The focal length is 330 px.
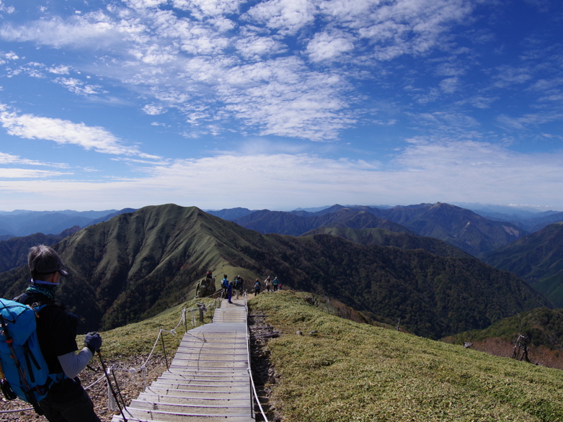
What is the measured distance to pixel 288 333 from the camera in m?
18.5

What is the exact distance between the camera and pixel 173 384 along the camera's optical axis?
378 inches

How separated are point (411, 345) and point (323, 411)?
36.7ft

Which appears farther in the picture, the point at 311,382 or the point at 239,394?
the point at 311,382

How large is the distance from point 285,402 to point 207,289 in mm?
23797

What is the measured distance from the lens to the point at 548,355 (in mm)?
82265

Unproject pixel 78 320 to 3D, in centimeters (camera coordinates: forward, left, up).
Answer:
(456, 289, -158)

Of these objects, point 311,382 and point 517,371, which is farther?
point 517,371

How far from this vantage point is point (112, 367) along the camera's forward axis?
39.8ft

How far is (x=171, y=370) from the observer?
11.0m

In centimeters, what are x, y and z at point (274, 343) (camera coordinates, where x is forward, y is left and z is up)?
(1621, 41, -656)

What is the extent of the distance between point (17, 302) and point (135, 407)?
16.6ft

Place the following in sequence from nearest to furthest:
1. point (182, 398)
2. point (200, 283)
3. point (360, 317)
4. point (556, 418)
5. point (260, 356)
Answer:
point (182, 398)
point (556, 418)
point (260, 356)
point (200, 283)
point (360, 317)

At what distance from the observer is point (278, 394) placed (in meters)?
10.9

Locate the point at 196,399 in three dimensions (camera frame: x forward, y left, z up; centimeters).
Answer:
(856, 223, -493)

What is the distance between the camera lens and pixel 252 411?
808 centimetres

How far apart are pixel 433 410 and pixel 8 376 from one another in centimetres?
1001

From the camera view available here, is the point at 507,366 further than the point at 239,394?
Yes

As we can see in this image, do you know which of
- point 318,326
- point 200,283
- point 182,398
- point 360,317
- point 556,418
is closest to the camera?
point 182,398

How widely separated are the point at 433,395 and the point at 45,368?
34.2ft

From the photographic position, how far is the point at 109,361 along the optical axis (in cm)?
1388

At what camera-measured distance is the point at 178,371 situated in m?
10.9

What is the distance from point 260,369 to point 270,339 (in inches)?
146
